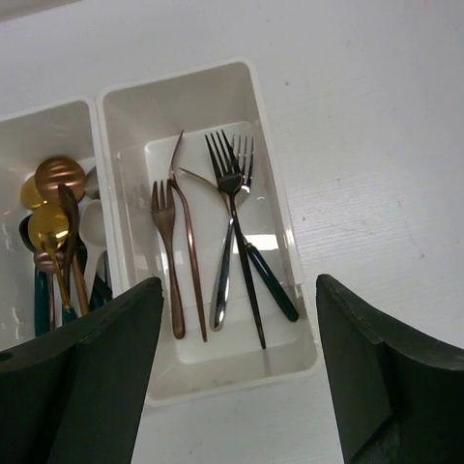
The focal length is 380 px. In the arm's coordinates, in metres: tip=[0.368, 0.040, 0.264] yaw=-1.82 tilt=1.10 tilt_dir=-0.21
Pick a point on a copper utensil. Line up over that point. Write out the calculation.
Copper utensil: at (60, 169)
Where the gripper would land: (266, 308)
Gap right in the picture ≈ -0.207 m
Gap up in the picture ≈ 0.140 m
Picture right, in the arm's axes = (cos(yaw), sin(yaw)) = (cos(-1.82), sin(-1.82)) = (-0.247, -0.969)
Picture up, in the arm's axes = (-sin(yaw), cos(yaw)) = (0.969, -0.247)
Move = gap right · picture right + gap up · picture up = -0.207 · (-0.247, -0.969) + 0.140 · (0.969, -0.247) = (0.187, 0.166) m
New position = tip + move = (0.368, 0.040) + (0.187, 0.166) = (0.555, 0.206) m
Length of the move = √(0.187² + 0.166²) = 0.250 m
Lined up already (within 0.02 m)? 0.250 ≥ 0.02, so no
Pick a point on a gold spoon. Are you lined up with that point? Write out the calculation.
Gold spoon: at (49, 224)
Where the gripper would land: (266, 308)
Gap right in the picture ≈ -0.205 m
Gap up in the picture ≈ 0.079 m
Picture right, in the arm's axes = (cos(yaw), sin(yaw)) = (cos(-1.82), sin(-1.82)) = (-0.247, -0.969)
Picture up, in the arm's axes = (-sin(yaw), cos(yaw)) = (0.969, -0.247)
Move = gap right · picture right + gap up · picture up = -0.205 · (-0.247, -0.969) + 0.079 · (0.969, -0.247) = (0.127, 0.179) m
New position = tip + move = (0.368, 0.040) + (0.127, 0.179) = (0.495, 0.219) m
Length of the move = √(0.127² + 0.179²) = 0.219 m
Lined up (within 0.02 m)? 0.219 ≥ 0.02, so no
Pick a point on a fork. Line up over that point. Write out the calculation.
Fork: at (163, 208)
Where the gripper would land: (266, 308)
Gap right in the picture ≈ -0.105 m
Gap up in the picture ≈ 0.103 m
Picture right, in the arm's axes = (cos(yaw), sin(yaw)) = (cos(-1.82), sin(-1.82)) = (-0.247, -0.969)
Picture up, in the arm's axes = (-sin(yaw), cos(yaw)) = (0.969, -0.247)
Move = gap right · picture right + gap up · picture up = -0.105 · (-0.247, -0.969) + 0.103 · (0.969, -0.247) = (0.126, 0.076) m
New position = tip + move = (0.368, 0.040) + (0.126, 0.076) = (0.494, 0.116) m
Length of the move = √(0.126² + 0.076²) = 0.147 m
Lined up already (within 0.02 m)? 0.147 ≥ 0.02, so no
